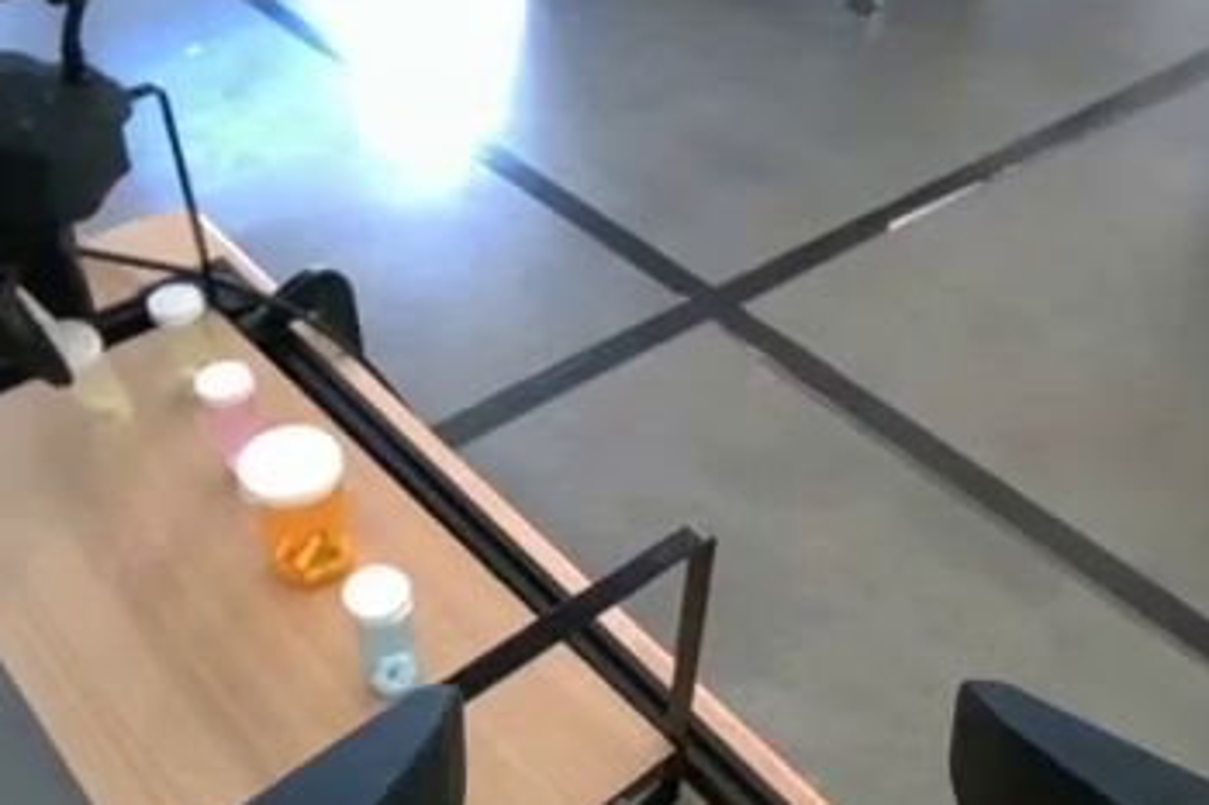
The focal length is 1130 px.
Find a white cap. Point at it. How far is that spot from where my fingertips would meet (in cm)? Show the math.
Where the fingertips would meet: pixel (741, 755), depth ≈ 10.9 cm
White cap: pixel (295, 457), depth ≈ 49.4 cm
Forward = object depth - fingertip depth = 49.4 - 10.9 = 38.5 cm
Right of the fingertips ≈ -15.8 cm
Down from the fingertips ≈ -6.5 cm
Distance = √(forward² + right² + down²) = √(38.5² + (-15.8)² + (-6.5)²) = 42.1 cm
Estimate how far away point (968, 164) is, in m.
2.564
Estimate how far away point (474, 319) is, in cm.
210.9
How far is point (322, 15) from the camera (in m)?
2.982
